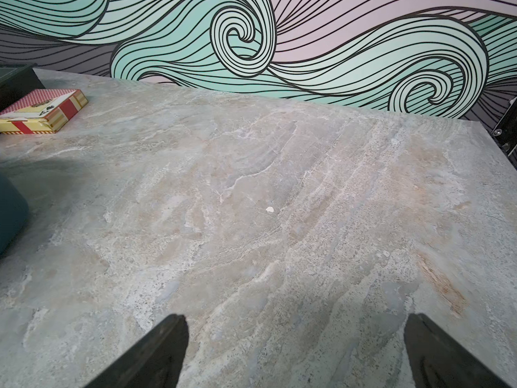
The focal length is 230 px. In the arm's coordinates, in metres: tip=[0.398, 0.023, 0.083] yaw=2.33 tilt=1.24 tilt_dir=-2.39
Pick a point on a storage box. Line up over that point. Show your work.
Storage box: at (43, 110)
Going straight down, the gripper lands at: (287, 366)
Error right in the picture ≈ -0.337 m
Error up in the picture ≈ 0.261 m
Picture right, in the arm's axes = (cos(yaw), sin(yaw)) = (cos(2.33), sin(2.33)) = (-0.688, 0.725)
Picture up, in the arm's axes = (-sin(yaw), cos(yaw)) = (-0.725, -0.688)
Move = error right × picture right + error up × picture up = -0.337 × (-0.688, 0.725) + 0.261 × (-0.725, -0.688) = (0.043, -0.424) m
Goal = tip + move = (0.398, 0.023) + (0.043, -0.424) = (0.441, -0.401) m
Length of the move = √(0.043² + (-0.424)²) = 0.426 m
Lined up before moving (within 0.02 m)? 0.426 ≥ 0.02, so no
